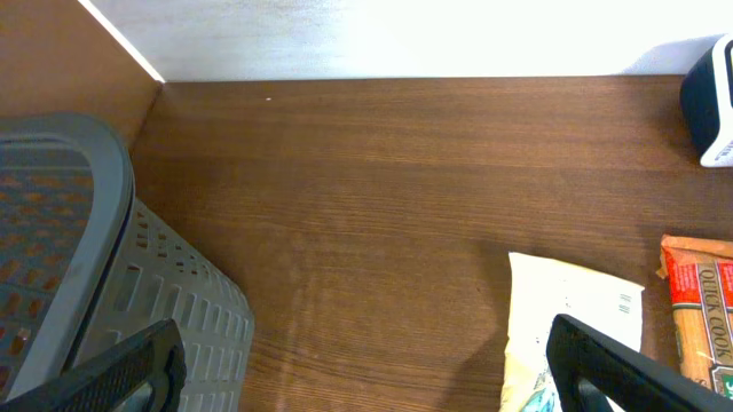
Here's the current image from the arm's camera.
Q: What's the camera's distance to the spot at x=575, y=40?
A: The spot at x=575, y=40 sits about 18 in away.
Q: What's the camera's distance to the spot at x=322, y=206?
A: The spot at x=322, y=206 sits about 19 in away.
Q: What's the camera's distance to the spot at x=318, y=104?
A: The spot at x=318, y=104 sits about 22 in away.
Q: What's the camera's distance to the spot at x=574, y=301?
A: The spot at x=574, y=301 sits about 14 in away.
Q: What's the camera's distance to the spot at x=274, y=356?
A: The spot at x=274, y=356 sits about 16 in away.
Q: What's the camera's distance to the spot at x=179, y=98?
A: The spot at x=179, y=98 sits about 25 in away.
